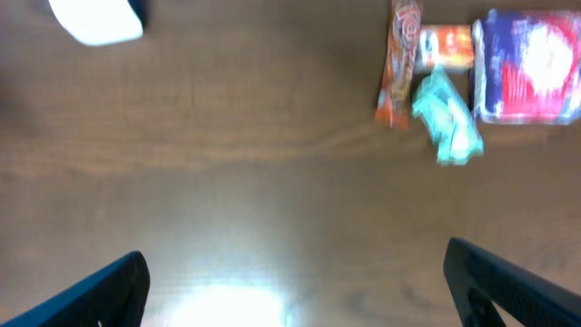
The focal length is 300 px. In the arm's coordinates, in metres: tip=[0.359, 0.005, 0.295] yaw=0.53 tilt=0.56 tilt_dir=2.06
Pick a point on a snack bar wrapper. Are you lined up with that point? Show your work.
Snack bar wrapper: at (392, 110)
Spot straight below the gripper: (282, 218)
Gap right in the image: about 0.143 m
Gap up in the image: about 0.142 m
Image right, in the arm's axes = (cos(yaw), sin(yaw)) = (cos(0.53), sin(0.53)) = (0.863, 0.506)
Image up, in the arm's axes = (-sin(yaw), cos(yaw)) = (-0.506, 0.863)
Move = gap right * image right + gap up * image up = 0.143 * (0.863, 0.506) + 0.142 * (-0.506, 0.863) = (0.052, 0.195) m
Goal = tip + move = (0.359, 0.005) + (0.052, 0.195) = (0.411, 0.200) m
Length of the move = sqrt(0.052^2 + 0.195^2) = 0.202 m
Lined up (within 0.02 m)? 0.202 >= 0.02, so no
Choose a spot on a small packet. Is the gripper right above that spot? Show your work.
Small packet: at (440, 108)
Spot straight below the gripper: (282, 218)
Gap right in the image: about 0.197 m
Gap up in the image: about 0.141 m
Image right, in the arm's axes = (cos(yaw), sin(yaw)) = (cos(0.53), sin(0.53)) = (0.863, 0.506)
Image up, in the arm's axes = (-sin(yaw), cos(yaw)) = (-0.506, 0.863)
Move = gap right * image right + gap up * image up = 0.197 * (0.863, 0.506) + 0.141 * (-0.506, 0.863) = (0.099, 0.221) m
Goal = tip + move = (0.359, 0.005) + (0.099, 0.221) = (0.458, 0.226) m
Length of the move = sqrt(0.099^2 + 0.221^2) = 0.242 m
Lined up (within 0.02 m)? 0.242 >= 0.02, so no
